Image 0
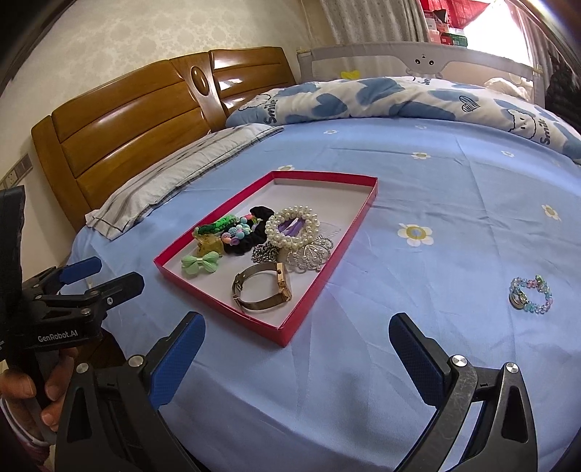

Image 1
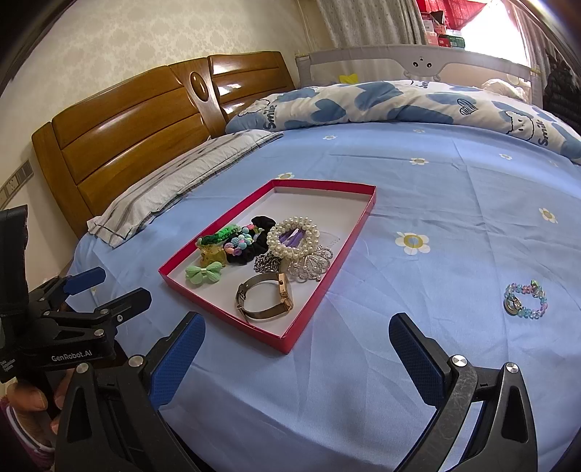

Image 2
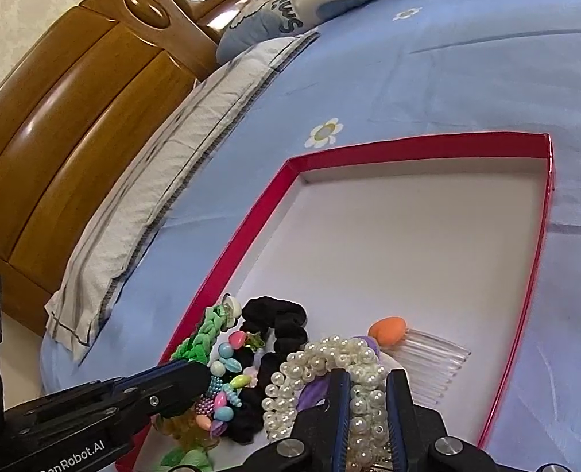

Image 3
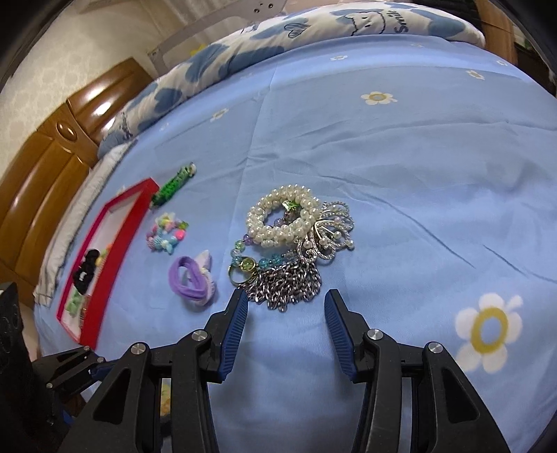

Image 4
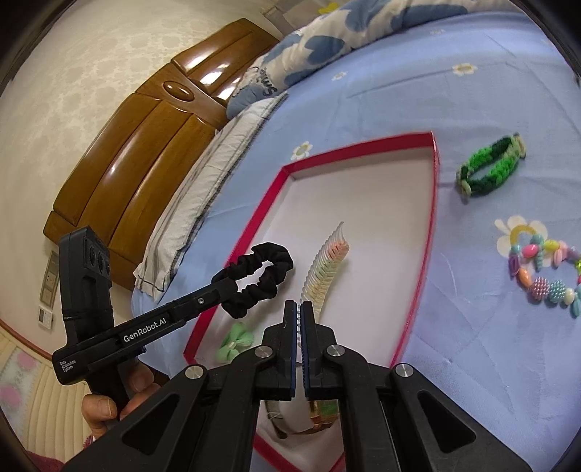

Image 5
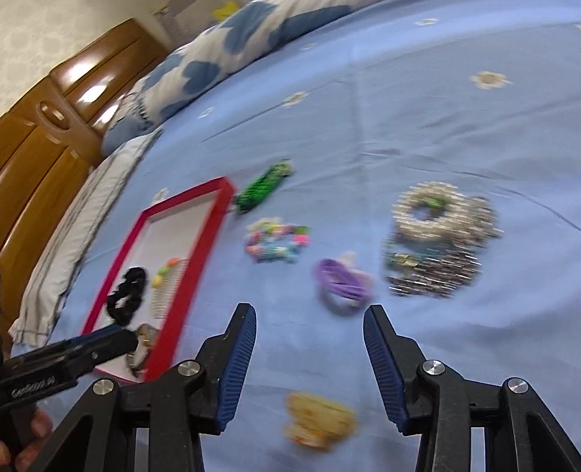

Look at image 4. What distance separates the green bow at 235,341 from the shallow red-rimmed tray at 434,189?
roughly 209 mm
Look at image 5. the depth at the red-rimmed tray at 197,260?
roughly 323 mm
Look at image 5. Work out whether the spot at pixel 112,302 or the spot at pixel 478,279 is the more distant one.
the spot at pixel 112,302
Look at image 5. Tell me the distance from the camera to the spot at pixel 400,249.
roughly 217 mm
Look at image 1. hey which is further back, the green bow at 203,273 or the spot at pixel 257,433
the green bow at 203,273
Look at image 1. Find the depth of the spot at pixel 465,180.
roughly 337 mm
